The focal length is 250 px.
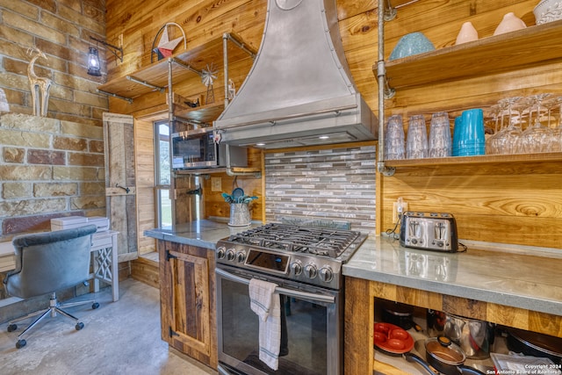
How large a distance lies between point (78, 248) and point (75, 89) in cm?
200

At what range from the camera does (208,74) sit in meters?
2.29

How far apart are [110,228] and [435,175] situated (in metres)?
3.32

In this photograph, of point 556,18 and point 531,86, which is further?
point 531,86

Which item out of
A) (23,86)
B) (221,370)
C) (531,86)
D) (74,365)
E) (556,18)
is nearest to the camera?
(556,18)

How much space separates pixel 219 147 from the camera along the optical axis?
187 centimetres

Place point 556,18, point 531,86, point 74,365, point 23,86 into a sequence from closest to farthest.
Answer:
point 556,18 → point 531,86 → point 74,365 → point 23,86

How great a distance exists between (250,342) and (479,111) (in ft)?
5.56

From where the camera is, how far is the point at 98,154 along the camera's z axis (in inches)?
120

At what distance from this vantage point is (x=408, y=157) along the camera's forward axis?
4.46 feet

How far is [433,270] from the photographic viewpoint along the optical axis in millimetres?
1020

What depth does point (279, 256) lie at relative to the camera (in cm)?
123

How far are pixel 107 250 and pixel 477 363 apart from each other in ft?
11.0

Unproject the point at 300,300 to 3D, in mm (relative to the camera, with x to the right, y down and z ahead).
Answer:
(96, 551, 1197)

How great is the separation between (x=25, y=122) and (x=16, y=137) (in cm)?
17

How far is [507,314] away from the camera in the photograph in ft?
2.77

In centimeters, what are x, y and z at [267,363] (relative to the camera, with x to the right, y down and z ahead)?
(-7, 89, 125)

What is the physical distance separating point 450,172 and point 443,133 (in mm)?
280

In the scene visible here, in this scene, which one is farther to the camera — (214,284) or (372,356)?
(214,284)

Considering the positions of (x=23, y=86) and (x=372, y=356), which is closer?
(x=372, y=356)

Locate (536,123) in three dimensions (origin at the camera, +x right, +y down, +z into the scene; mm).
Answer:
(1132, -284, 1089)

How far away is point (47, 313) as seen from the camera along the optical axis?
238 centimetres

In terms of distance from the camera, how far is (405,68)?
1.30 metres
